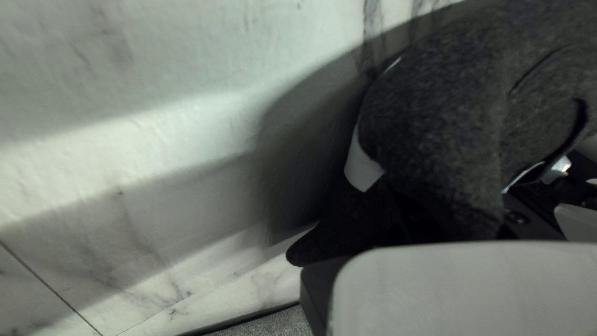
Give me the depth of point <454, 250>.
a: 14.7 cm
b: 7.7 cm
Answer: b: 7.7 cm
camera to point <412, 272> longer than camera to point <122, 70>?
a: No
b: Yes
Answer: a: No
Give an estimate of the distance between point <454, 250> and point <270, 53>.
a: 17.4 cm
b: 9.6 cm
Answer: b: 9.6 cm
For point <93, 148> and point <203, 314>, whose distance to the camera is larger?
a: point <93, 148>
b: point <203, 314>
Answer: b: point <203, 314>
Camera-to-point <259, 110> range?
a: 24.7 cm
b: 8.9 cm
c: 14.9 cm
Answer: c: 14.9 cm
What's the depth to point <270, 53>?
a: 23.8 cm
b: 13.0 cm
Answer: b: 13.0 cm
